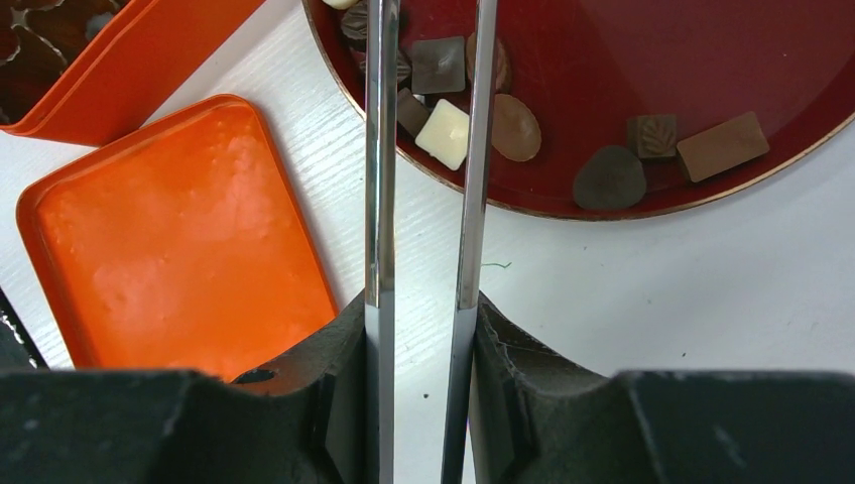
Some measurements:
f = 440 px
Prompt: Where would you grab the red plate @ (x=705, y=61), its right or left side, to pull it in toward the middle of the image? Format: JSON
Response: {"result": "left"}

Prompt: Imagine wiping the image blank with a sideways stroke beginning at the right border. Does the orange box @ (x=167, y=241) vanish ahead of the centre point? Format: JSON
Response: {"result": "no"}

